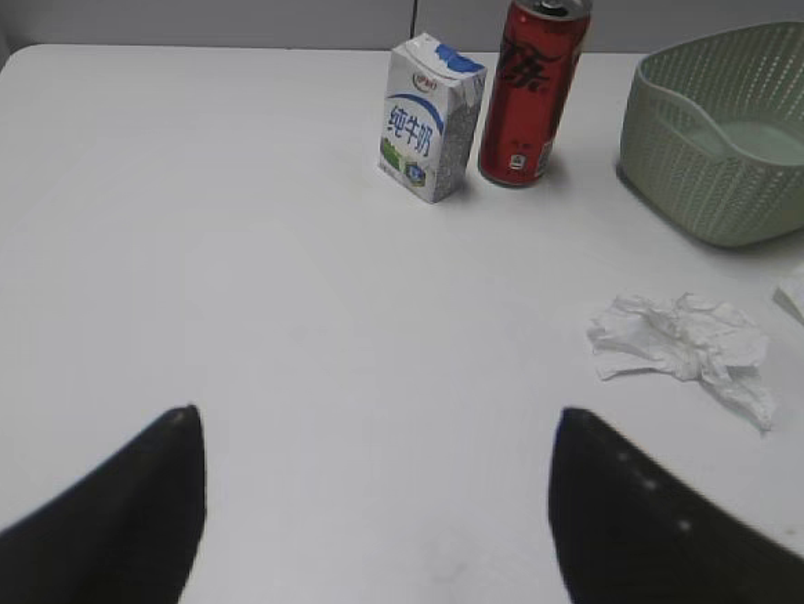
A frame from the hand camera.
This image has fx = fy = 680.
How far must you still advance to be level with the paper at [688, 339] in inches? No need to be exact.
11in

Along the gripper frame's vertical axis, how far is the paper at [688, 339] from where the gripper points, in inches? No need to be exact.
Down 5in

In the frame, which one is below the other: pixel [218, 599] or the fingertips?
Pixel [218, 599]

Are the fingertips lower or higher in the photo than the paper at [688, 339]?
Lower

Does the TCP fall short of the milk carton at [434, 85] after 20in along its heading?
No

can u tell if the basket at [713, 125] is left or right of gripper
Right

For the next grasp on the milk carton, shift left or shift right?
Right

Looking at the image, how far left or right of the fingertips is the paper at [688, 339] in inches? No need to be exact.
Right 8in

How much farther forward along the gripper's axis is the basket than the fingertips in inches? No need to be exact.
14in

